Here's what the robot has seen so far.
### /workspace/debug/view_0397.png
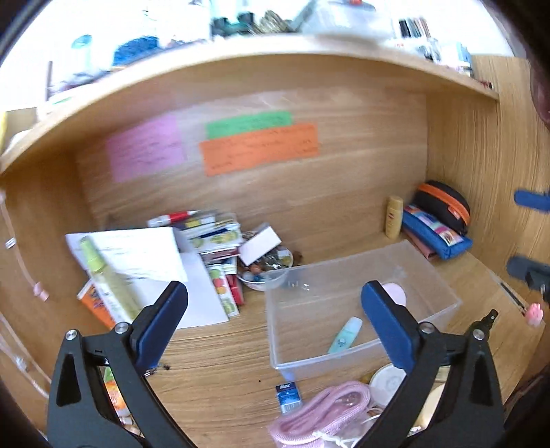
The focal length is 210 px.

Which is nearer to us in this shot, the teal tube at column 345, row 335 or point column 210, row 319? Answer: the teal tube at column 345, row 335
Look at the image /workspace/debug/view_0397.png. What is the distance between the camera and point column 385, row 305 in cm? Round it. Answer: 8 cm
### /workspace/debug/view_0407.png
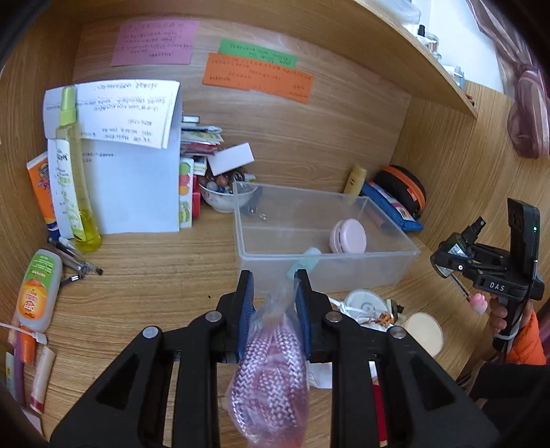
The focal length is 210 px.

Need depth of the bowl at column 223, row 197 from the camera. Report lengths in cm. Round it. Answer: 32 cm
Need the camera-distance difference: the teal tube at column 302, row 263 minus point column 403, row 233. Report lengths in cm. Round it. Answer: -8 cm
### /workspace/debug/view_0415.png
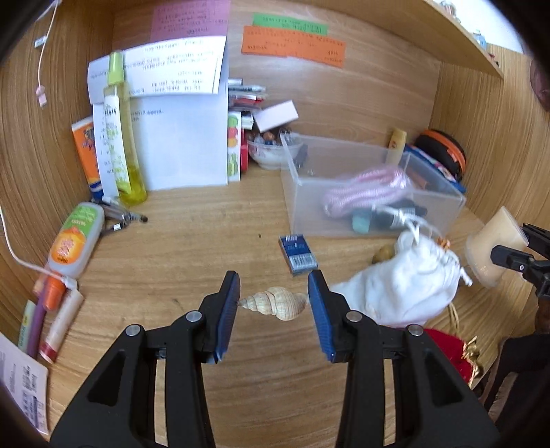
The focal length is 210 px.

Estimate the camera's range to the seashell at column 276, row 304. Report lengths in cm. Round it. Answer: 11 cm
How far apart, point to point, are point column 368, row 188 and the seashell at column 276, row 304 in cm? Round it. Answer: 15 cm
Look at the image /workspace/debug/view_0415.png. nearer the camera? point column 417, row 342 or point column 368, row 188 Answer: point column 417, row 342
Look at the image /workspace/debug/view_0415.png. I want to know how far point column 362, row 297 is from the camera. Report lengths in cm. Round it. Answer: 15 cm
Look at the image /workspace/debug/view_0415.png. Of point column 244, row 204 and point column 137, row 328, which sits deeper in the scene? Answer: point column 244, row 204
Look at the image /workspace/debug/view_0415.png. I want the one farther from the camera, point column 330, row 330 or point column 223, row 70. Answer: point column 223, row 70
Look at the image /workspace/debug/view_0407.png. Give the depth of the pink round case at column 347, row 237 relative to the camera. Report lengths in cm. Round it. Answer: 30 cm
